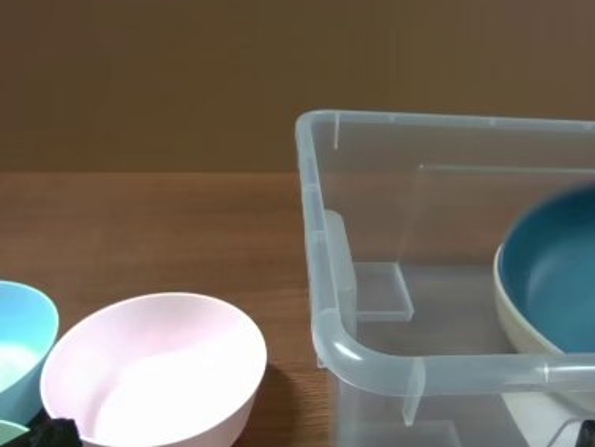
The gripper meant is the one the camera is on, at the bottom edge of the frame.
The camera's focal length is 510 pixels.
To be level with the container at (456, 425), the gripper must still advance 74 mm.
To be level with the pink bowl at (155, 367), the gripper must still advance 196 mm.
The side-to-side move that centers the gripper on the container at (456, 425) is 48 mm right.
To center on the pink bowl, the arm must translate left.
